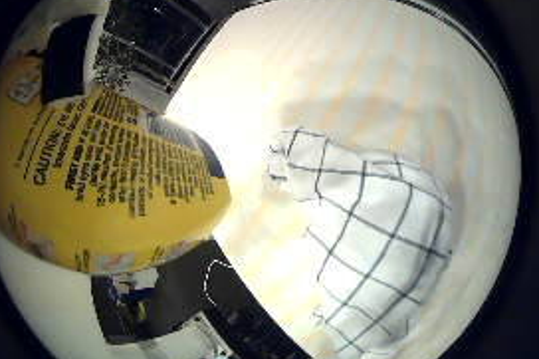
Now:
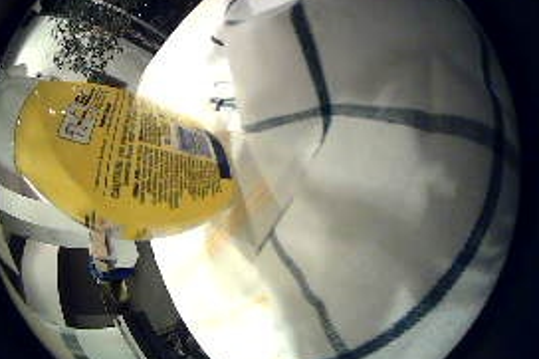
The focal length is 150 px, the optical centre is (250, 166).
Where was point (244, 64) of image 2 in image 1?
[298, 184]
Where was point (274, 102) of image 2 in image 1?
[307, 195]
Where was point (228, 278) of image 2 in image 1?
[287, 256]
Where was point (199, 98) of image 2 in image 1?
[252, 164]
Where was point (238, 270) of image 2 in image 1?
[291, 251]
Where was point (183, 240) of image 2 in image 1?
[257, 245]
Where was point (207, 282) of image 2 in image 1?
[274, 263]
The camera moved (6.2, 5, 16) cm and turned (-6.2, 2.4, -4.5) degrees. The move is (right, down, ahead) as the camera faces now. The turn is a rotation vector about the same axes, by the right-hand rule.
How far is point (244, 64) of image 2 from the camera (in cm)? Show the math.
In image 1: (298, 184)
Lens distortion: too large to triangulate
Depth ~ 5.5 cm
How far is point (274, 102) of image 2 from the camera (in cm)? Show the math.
In image 1: (307, 195)
Lens distortion: small
With the camera's turn undone = (307, 195) rotated by (6.2, -2.4, 4.5) degrees = (297, 182)
Disparity in y = 182 - 102 = 80 px
Pixels from centre = 182 - 166 = 16 px
Depth = (focal length * move down - pixels from centre * move ahead) / disparity = (150 * 5 - 16 * 16) / 80 = (750 - 256) / 80 = 494 / 80 = 6.2 cm
